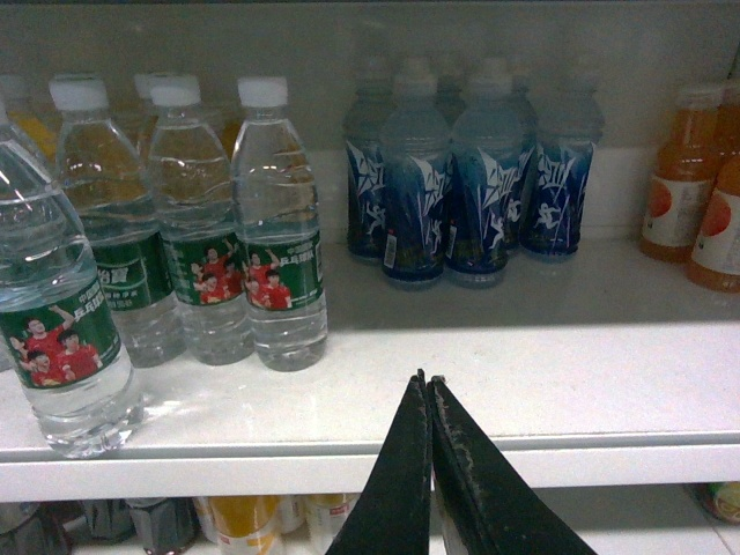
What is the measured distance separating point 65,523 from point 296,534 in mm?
279

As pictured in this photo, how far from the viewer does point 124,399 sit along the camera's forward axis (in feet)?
1.015

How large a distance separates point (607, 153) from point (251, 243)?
45.6 centimetres

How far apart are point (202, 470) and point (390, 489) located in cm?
29.1

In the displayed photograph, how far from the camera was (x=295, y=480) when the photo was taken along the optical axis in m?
0.317

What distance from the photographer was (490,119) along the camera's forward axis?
0.436 m

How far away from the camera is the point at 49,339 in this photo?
258 millimetres

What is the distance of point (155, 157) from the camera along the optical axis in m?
0.317

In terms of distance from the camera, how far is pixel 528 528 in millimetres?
60

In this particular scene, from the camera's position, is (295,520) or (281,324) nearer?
(281,324)

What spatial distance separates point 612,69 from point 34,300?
0.579 meters

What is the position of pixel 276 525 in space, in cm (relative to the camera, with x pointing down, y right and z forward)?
(25.7, -11.1, 49.8)

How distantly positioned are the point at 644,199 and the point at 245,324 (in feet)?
1.699

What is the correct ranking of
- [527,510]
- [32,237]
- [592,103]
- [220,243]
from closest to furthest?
[527,510] → [32,237] → [220,243] → [592,103]

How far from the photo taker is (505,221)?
48.7 centimetres

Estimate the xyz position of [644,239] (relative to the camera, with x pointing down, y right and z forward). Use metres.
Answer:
(-0.059, 0.326, 0.566)

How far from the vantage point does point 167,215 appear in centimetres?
32.7

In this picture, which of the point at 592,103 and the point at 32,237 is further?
the point at 592,103

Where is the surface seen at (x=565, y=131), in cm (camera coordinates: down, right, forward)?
(-16.6, 19.7, 48.6)

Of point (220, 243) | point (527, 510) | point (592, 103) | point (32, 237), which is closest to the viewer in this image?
point (527, 510)

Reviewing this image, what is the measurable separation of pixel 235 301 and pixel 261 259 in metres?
0.057

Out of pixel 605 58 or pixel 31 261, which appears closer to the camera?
pixel 31 261

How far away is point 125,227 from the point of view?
13.00 inches
